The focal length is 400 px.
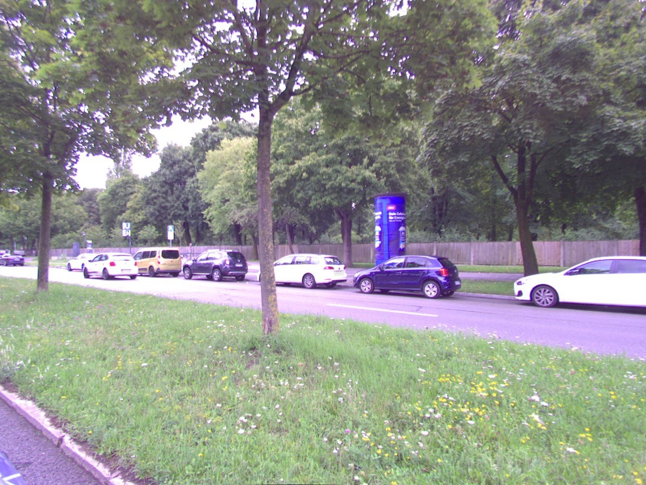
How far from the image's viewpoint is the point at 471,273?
22832 millimetres

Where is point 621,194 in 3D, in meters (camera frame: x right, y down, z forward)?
(13.94, -2.20, 19.77)

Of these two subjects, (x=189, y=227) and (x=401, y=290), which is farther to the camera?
(x=189, y=227)

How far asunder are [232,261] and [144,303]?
36.8 feet

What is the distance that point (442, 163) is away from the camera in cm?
1504

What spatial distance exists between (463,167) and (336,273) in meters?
6.35

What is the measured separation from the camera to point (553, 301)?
11748mm

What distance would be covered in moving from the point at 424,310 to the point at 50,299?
9.24 meters

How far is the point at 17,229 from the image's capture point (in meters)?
57.7

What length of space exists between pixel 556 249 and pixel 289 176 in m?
20.6

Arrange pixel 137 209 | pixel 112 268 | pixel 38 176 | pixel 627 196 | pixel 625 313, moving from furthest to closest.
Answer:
pixel 137 209 → pixel 627 196 → pixel 112 268 → pixel 625 313 → pixel 38 176

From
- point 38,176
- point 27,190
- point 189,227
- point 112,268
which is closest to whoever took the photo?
point 27,190

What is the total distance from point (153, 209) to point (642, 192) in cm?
5860

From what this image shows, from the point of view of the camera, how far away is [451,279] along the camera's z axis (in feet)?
44.5

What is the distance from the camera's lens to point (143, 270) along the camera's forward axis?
20.4 metres

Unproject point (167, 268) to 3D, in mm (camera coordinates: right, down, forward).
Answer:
(-9599, 1585, 24344)

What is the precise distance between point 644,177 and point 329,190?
51.3 ft

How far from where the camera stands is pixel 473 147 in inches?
510

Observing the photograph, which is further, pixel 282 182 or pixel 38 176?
pixel 282 182

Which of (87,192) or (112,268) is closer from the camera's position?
(87,192)

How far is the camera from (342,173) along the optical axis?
72.4 feet

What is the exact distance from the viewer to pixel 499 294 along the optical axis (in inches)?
575

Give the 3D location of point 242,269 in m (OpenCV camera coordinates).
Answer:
(-4.31, 1.38, 21.17)
